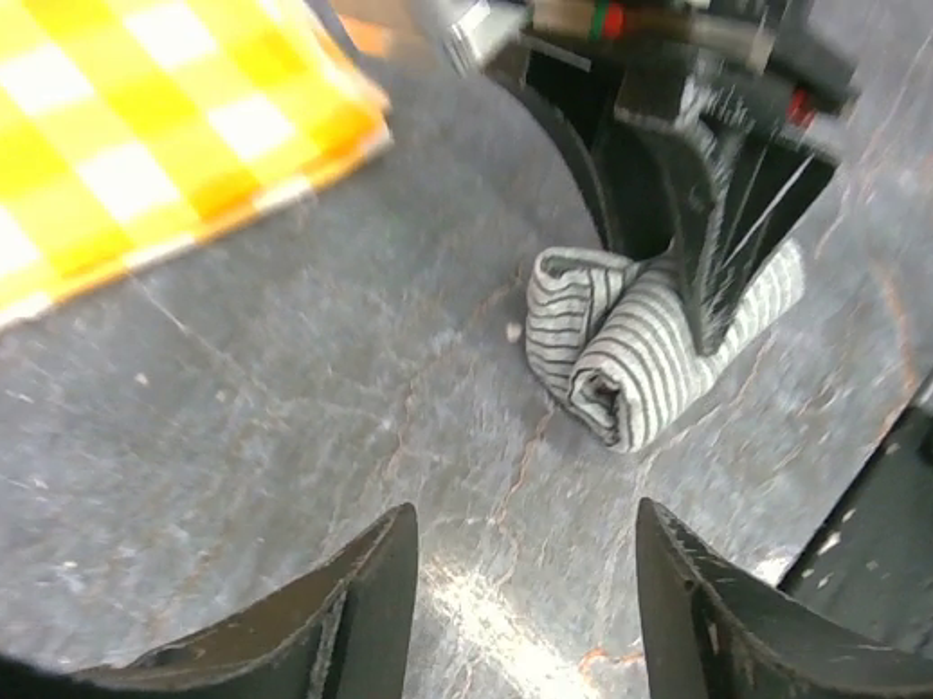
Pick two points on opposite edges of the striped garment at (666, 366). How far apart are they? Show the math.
Physical span ≈ 5.9 cm
Edges: (663, 260), (668, 426)
Span in pixels = sqrt((668 - 663)^2 + (426 - 260)^2) = 166 px
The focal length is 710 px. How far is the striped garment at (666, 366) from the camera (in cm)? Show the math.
Depth = focal length * physical span / span in pixels = 710 * 5.9 / 166 = 25.2 cm
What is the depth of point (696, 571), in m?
0.10
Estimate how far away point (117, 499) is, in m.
0.22
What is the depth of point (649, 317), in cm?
23.7
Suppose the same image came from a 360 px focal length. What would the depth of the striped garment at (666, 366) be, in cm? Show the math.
Depth = focal length * physical span / span in pixels = 360 * 5.9 / 166 = 12.8 cm
